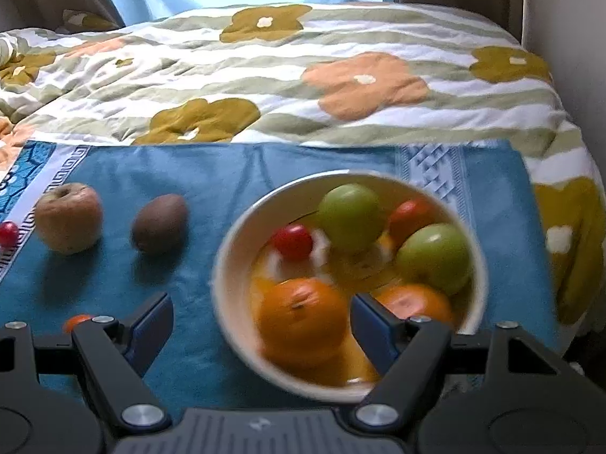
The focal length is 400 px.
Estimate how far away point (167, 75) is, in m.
1.02
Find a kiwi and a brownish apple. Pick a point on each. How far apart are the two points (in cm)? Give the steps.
Kiwi: at (159, 230), depth ~ 33.5 cm
Brownish apple: at (67, 213), depth ~ 33.4 cm
Difference across the image ~ 9.0 cm
Depth difference = 33.5 - 33.4 = 0.1 cm
Total distance = sqrt(difference across the image**2 + depth difference**2) = sqrt(9.0**2 + 0.1**2) = 9.0 cm
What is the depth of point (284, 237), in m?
0.31
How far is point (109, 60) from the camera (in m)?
1.11
